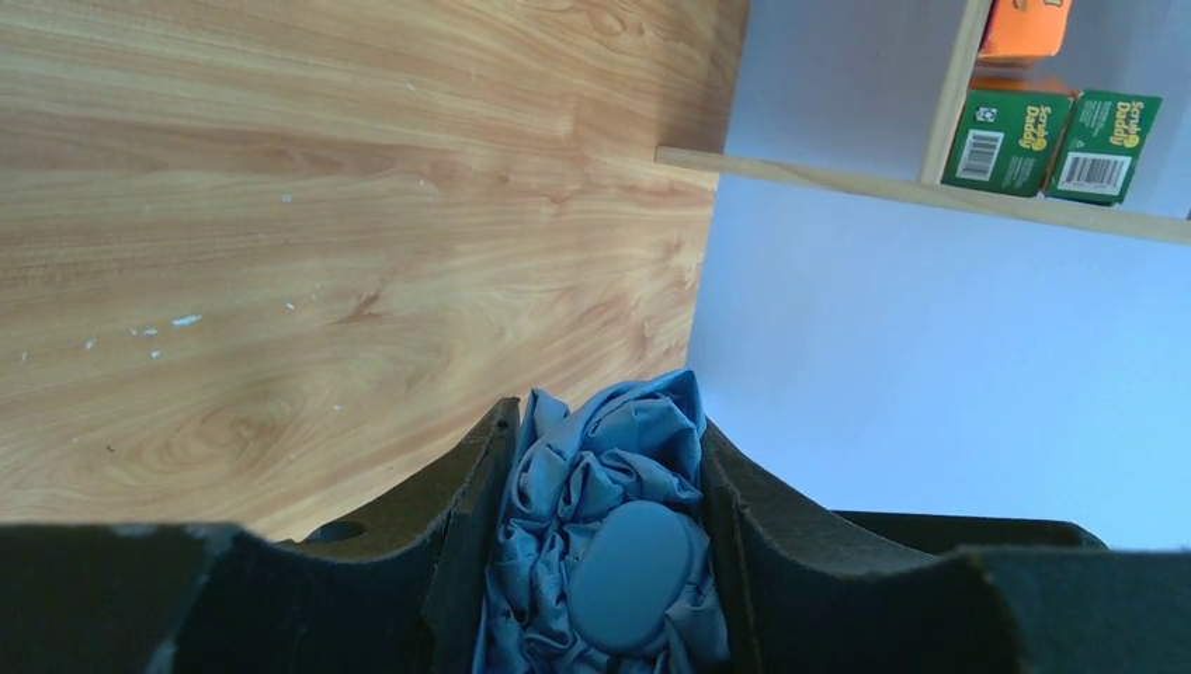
Q1. Before I go further, how long is the blue oval cap in inches?
A1. 0.9

Q2. Camera-to-blue oval cap range in inches?
A2. 3.8

Q3. Judging by the image, how wide do you think the blue oval cap is in inches?
A3. 0.6

